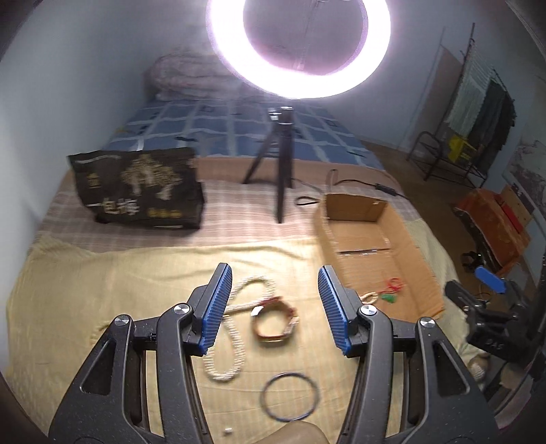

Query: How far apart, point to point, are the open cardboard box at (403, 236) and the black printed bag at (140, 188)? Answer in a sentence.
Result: They're about 0.465 m apart.
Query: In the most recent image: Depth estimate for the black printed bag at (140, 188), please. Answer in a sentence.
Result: It's 0.271 m away.
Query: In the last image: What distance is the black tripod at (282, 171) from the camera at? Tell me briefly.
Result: Estimated at 0.360 m.
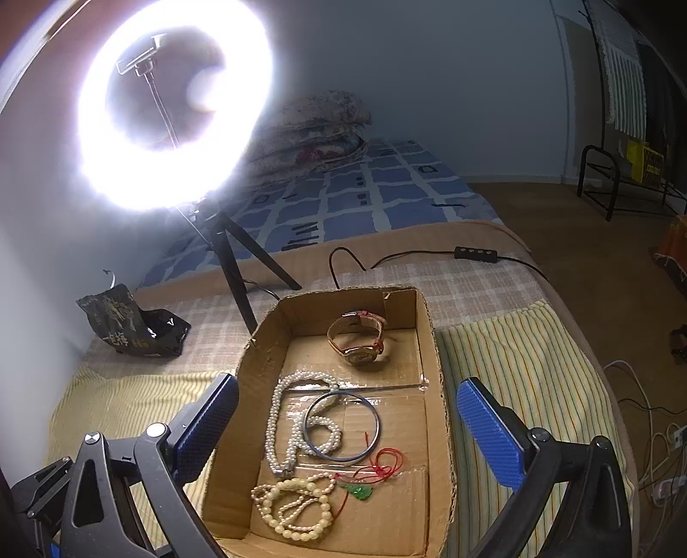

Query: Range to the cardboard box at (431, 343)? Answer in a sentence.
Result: It's 0.216 m away.
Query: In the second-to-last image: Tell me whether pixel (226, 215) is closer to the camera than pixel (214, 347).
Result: no
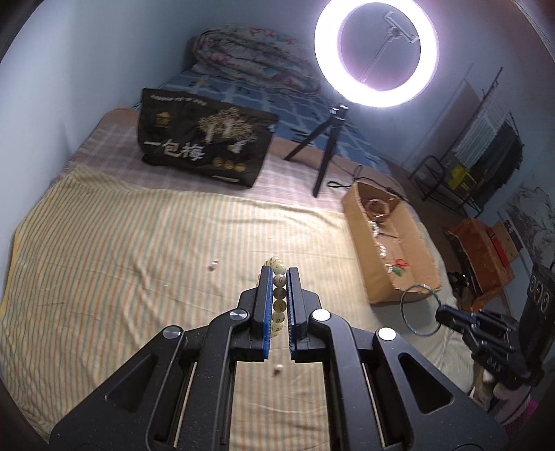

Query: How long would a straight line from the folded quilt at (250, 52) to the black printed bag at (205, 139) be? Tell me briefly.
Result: Straight line: 0.838 m.
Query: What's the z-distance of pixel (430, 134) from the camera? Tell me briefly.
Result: Roughly 1.720 m from the viewpoint.
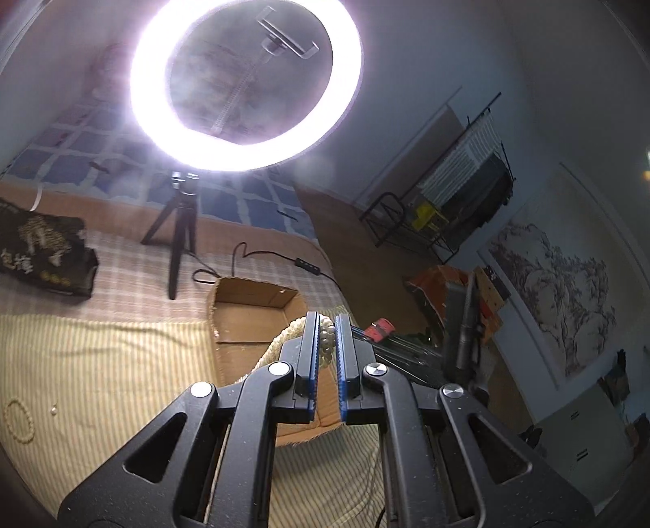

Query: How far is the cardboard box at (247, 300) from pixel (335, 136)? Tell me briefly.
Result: Around 1.629 m, point to point.
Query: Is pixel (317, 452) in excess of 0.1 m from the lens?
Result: yes
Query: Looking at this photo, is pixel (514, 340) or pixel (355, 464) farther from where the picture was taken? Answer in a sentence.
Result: It's pixel (514, 340).
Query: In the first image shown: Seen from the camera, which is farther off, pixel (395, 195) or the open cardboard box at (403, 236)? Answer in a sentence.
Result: It would be pixel (395, 195).
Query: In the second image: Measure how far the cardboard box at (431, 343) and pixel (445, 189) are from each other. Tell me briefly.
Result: Just about 0.564 m.
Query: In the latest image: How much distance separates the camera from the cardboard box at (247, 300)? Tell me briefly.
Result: Maybe 0.431 m.
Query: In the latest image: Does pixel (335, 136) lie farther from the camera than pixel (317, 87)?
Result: yes
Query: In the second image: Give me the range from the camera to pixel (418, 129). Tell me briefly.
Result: Approximately 1.230 m.
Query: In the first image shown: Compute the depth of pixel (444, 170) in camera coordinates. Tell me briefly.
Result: Approximately 1.822 m.
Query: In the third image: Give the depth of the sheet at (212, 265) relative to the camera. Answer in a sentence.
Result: I'd say 0.271 m.
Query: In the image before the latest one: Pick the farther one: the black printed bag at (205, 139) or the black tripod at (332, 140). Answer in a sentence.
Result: The black tripod lies farther out.
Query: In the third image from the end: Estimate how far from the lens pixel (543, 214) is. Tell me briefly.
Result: Close to 1.041 m.
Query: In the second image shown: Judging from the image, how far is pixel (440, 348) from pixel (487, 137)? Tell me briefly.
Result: Somewhere around 1.585 m.
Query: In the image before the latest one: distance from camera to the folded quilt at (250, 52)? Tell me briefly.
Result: Looks like 0.810 m.
